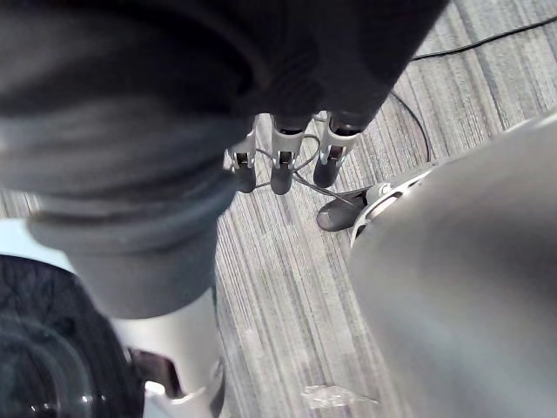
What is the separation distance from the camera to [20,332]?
38.5 cm

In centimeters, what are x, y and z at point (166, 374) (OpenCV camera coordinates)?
(-2.5, 3.7, 6.2)

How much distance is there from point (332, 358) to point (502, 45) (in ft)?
2.428

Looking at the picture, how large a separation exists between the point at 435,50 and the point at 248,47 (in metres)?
0.666

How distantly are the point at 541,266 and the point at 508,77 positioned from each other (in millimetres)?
611

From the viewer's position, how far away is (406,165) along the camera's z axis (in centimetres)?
55.3

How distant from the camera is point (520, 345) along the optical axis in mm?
97

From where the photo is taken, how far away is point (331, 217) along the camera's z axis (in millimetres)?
588

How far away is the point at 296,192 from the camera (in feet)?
2.035

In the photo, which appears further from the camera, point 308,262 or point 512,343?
point 308,262

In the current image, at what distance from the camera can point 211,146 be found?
0.183 feet

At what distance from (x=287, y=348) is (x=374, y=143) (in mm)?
519

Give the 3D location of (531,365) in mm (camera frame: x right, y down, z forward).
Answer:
(94, 53, 93)

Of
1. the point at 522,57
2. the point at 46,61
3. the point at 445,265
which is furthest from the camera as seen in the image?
the point at 522,57

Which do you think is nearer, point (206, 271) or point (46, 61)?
point (46, 61)

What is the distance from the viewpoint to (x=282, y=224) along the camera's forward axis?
2.075 ft

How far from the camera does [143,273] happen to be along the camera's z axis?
2.11 inches

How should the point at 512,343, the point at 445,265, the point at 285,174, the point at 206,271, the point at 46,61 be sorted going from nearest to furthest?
1. the point at 46,61
2. the point at 206,271
3. the point at 512,343
4. the point at 445,265
5. the point at 285,174

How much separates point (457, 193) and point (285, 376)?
648mm

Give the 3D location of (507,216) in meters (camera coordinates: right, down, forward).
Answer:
(0.107, -0.002, 0.119)

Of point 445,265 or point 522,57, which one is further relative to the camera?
point 522,57

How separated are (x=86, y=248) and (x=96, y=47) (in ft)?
0.110

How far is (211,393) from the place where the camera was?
74mm
